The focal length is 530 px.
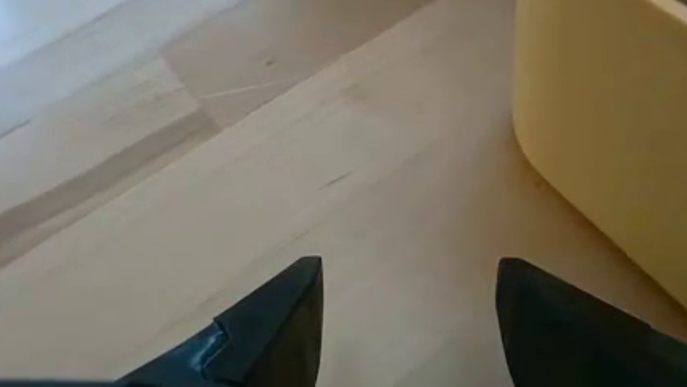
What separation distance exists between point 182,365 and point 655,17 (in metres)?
0.086

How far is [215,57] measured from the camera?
188mm

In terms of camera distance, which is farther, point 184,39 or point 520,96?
point 184,39

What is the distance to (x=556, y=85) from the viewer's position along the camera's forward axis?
4.45 inches

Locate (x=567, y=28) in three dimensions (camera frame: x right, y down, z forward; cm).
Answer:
(4.3, -3.1, 9.9)

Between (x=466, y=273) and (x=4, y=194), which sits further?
(x=4, y=194)

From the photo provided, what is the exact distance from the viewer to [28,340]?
5.75 inches

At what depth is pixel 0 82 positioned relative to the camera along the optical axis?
0.631 feet

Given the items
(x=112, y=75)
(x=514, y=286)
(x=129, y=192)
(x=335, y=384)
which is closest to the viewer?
(x=514, y=286)

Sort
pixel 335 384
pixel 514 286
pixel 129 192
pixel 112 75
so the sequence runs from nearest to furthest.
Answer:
pixel 514 286
pixel 335 384
pixel 129 192
pixel 112 75

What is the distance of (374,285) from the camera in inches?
5.72

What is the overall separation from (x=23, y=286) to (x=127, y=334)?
3.7 centimetres

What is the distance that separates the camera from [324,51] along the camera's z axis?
18.5 cm

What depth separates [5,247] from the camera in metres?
0.160

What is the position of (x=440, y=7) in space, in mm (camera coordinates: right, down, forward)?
(36, -68, 191)

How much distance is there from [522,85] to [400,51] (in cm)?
6.3

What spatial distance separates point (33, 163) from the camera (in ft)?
0.570

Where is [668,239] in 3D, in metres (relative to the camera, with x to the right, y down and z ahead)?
(0.072, 0.010, 0.115)

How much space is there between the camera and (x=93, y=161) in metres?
0.172

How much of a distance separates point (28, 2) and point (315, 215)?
0.155 metres

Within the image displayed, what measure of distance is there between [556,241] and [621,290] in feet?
0.067

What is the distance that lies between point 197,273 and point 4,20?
0.142 m
